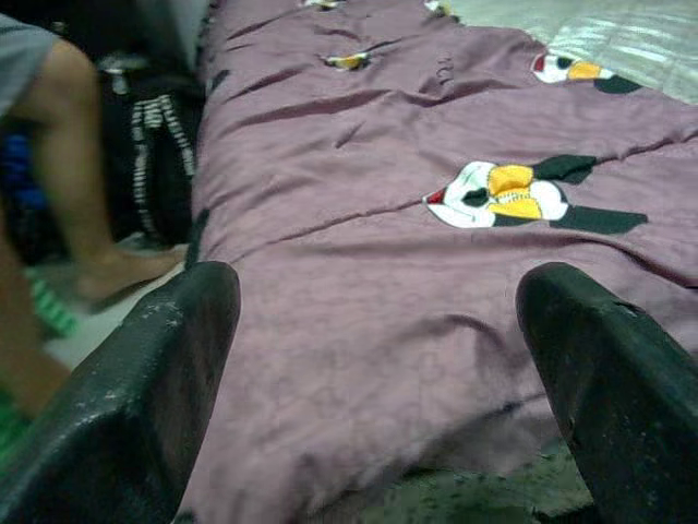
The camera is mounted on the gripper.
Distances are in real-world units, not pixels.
The Euclidean distance from pixel (x=599, y=193) to pixel (x=558, y=268) measures 25.6 cm.
The distance between the lens and pixel (x=564, y=429) is 8.4 cm.
Between pixel (x=612, y=102) and pixel (x=587, y=336), the one that comes first in depth is pixel (x=587, y=336).
Measured from the camera, pixel (x=640, y=415) is 6.2 cm away.
The z-distance from the camera to pixel (x=599, y=193) is 30.9 cm.
